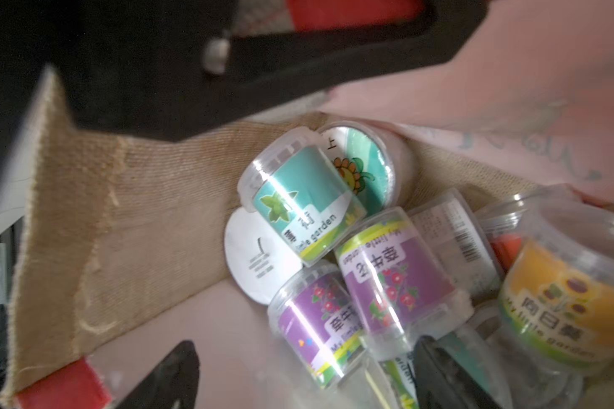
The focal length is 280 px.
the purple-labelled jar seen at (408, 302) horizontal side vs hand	right
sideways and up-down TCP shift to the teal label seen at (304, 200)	left: 0.00 m; up: 0.01 m
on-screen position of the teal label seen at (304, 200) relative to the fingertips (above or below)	above
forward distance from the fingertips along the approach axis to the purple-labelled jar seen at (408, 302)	0.05 m
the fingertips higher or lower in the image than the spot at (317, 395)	higher
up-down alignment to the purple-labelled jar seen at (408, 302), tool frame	down: 0.03 m
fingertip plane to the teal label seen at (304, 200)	0.08 m
